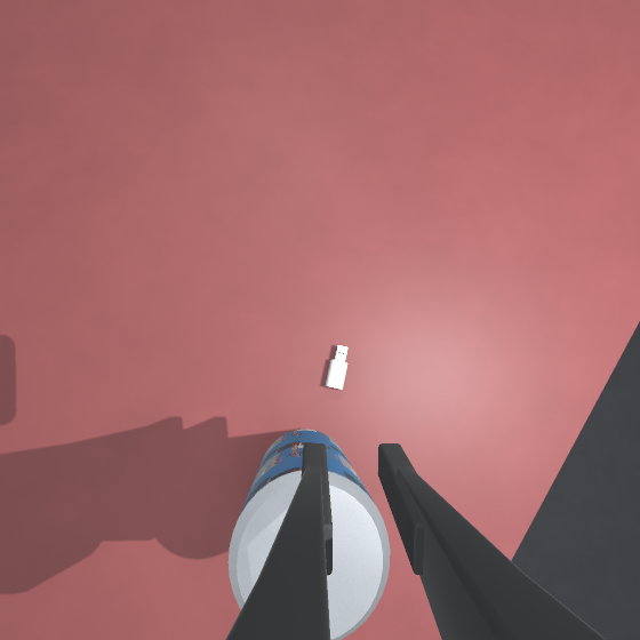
The distance of the can at (350, 530) from the surface at (487, 383) is about 0.188 metres.
The distance of the surface at (186, 127) from the plug at (337, 368) is about 0.244 metres.
The distance of the surface at (7, 98) from the surface at (565, 234) is about 0.496 metres.
The distance of the surface at (117, 300) from the surface at (373, 537) is about 0.245 metres.
Between the surface at (440, 349) and the can at (350, 530), the nearer to the camera turns out to be the can at (350, 530).
Along the camera's viewing axis, the surface at (186, 127) is 0.295 metres out.
